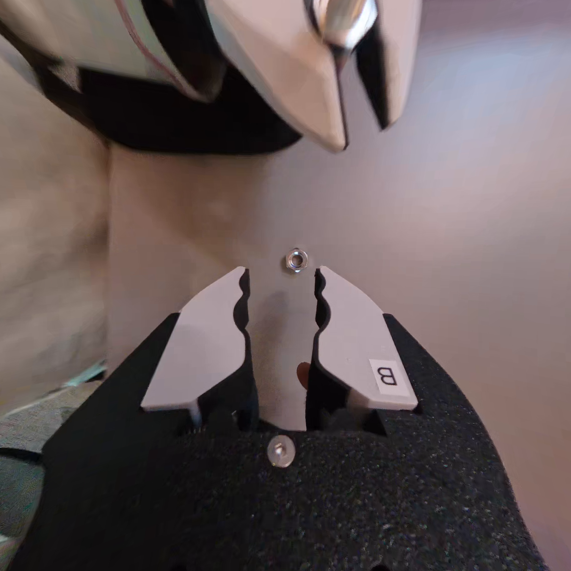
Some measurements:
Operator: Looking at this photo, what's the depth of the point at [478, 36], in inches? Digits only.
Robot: 6.7
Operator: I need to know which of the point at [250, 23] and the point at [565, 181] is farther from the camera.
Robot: point at [565, 181]
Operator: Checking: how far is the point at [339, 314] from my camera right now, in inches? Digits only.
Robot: 3.6
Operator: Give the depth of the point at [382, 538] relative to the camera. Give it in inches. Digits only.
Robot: 1.6
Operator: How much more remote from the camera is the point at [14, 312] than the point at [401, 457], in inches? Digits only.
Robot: 4.3
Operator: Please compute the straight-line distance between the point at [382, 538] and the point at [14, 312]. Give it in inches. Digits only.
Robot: 9.0
